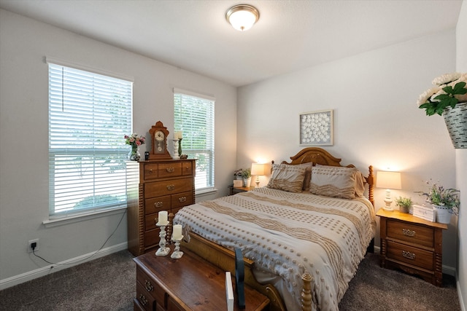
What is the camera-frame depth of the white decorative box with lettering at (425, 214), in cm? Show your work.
Opposite edges: (412, 210), (435, 215)
True size across the line of sight ~ 25.8 cm
Size in pixels = sqrt((435 - 412)**2 + (215 - 210)**2) = 24 px
Focal length ~ 210 px
Distance = focal length * true size / size in pixels = 210 * 25.8 / 24 = 225.8 cm
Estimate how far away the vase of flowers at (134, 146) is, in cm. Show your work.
Opposite edges: (134, 133), (134, 160)
True size across the line of sight ~ 35.7 cm
Size in pixels = 160 - 133 = 27 px
Distance = focal length * true size / size in pixels = 210 * 35.7 / 27 = 277.7 cm
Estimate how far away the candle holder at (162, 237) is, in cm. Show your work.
Opposite edges: (162, 214), (162, 256)
True size across the line of sight ~ 35.2 cm
Size in pixels = 256 - 214 = 42 px
Distance = focal length * true size / size in pixels = 210 * 35.2 / 42 = 176.0 cm
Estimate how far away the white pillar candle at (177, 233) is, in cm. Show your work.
Opposite edges: (177, 224), (177, 240)
True size across the line of sight ~ 13.3 cm
Size in pixels = 240 - 224 = 16 px
Distance = focal length * true size / size in pixels = 210 * 13.3 / 16 = 174.6 cm
